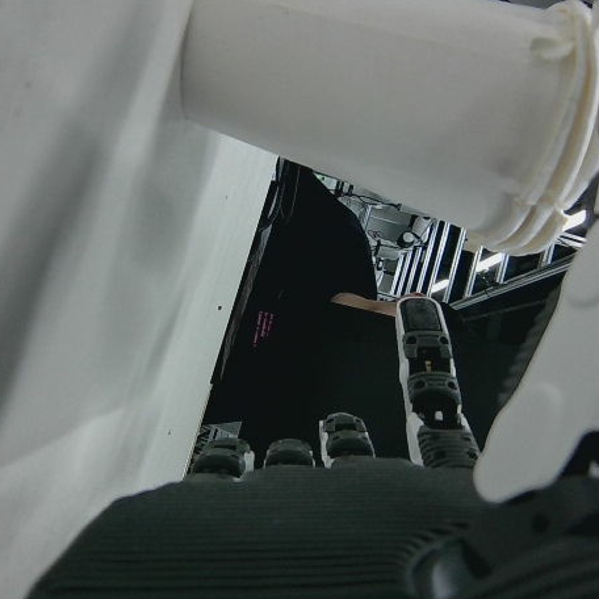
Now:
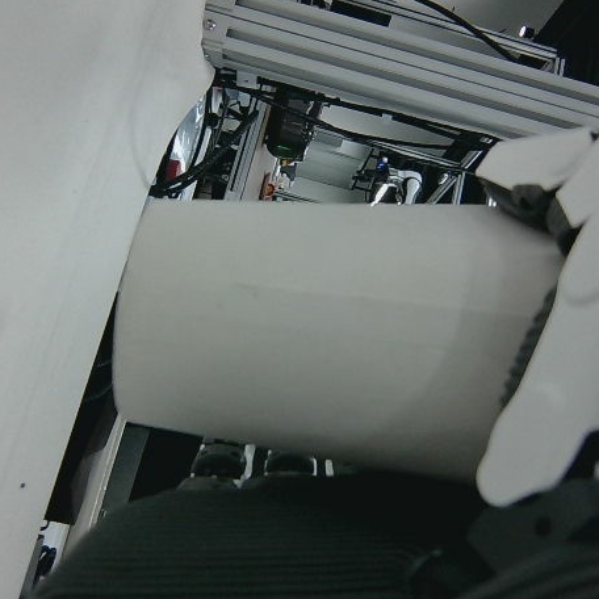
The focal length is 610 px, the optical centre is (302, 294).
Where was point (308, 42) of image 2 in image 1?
out of view
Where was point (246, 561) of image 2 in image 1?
on the gripper
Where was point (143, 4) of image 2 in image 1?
out of view
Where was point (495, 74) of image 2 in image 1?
out of view
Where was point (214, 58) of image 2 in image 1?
out of view
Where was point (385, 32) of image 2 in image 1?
out of view
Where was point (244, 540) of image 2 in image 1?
on the gripper
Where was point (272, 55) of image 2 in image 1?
out of view
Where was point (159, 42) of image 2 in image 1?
out of view
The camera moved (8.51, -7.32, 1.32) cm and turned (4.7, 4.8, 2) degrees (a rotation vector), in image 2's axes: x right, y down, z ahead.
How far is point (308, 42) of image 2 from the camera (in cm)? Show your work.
Same point in image 1: out of view, so can't triangulate
Depth: about 50.7 cm
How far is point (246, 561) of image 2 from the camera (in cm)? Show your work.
Same point in image 1: it moves with the camera, so can't triangulate
Depth: about 8.2 cm
